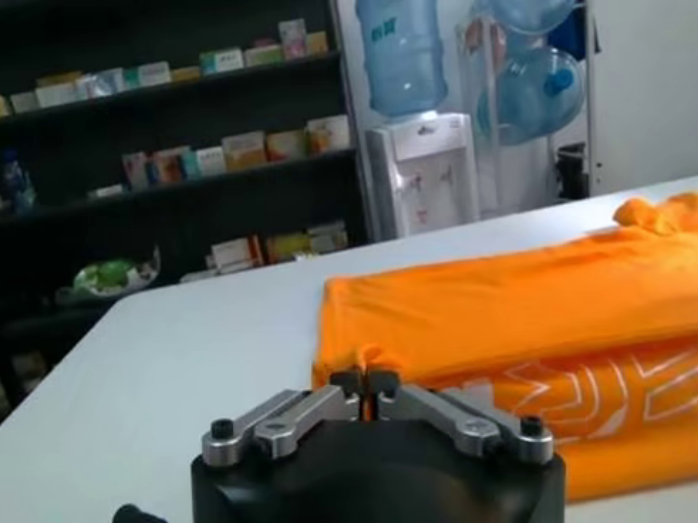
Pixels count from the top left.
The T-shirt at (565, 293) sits 39.7 centimetres from the camera.
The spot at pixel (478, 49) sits 155.9 centimetres from the camera.
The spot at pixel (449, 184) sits 158.5 centimetres from the camera.
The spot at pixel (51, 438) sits 33.5 centimetres from the camera.
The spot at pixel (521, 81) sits 153.7 centimetres from the camera.
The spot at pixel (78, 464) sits 30.2 centimetres from the camera.
